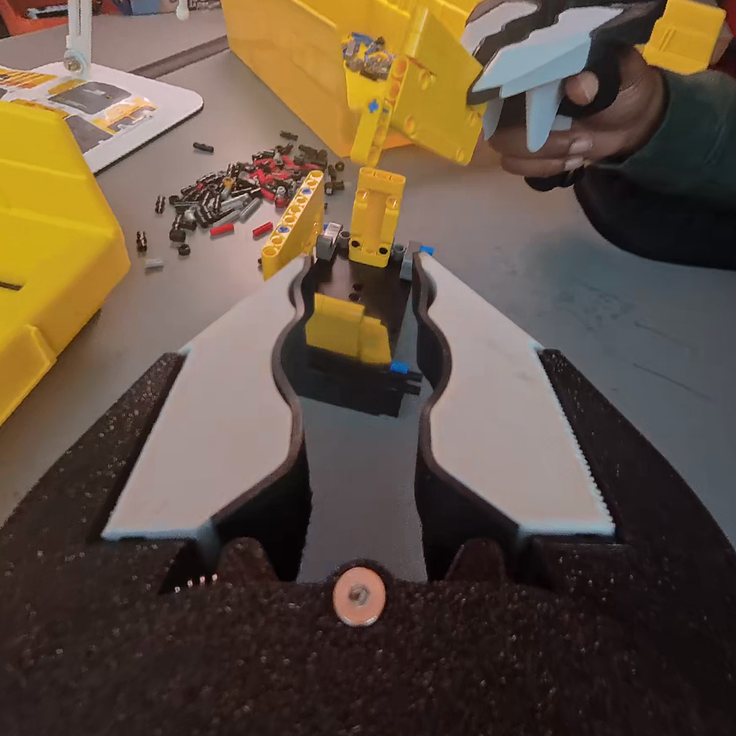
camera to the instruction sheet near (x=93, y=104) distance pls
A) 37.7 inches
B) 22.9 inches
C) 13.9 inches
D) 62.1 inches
C
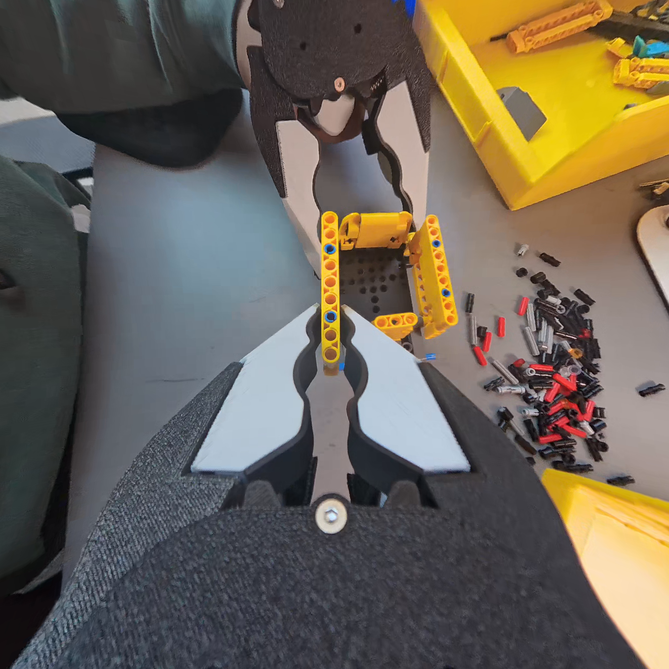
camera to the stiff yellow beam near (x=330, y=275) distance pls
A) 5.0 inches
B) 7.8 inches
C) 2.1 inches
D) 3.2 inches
A
